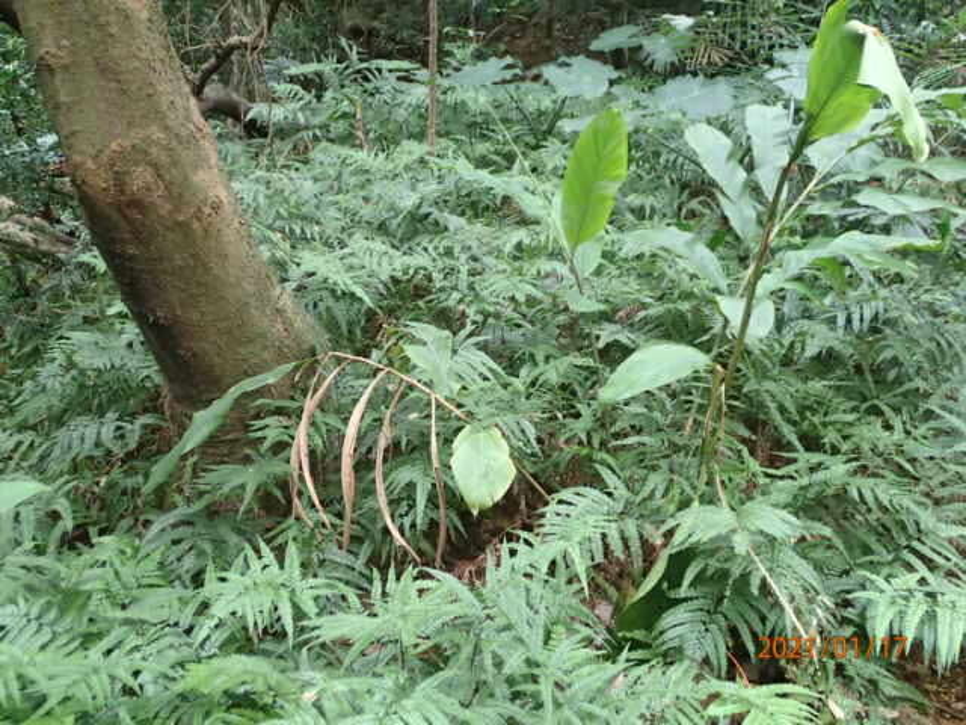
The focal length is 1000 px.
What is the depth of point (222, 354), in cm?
236.3
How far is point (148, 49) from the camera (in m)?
2.14
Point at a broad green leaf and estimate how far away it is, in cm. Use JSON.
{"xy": [839, 249], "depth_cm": 214.8}
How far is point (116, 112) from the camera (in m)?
2.10
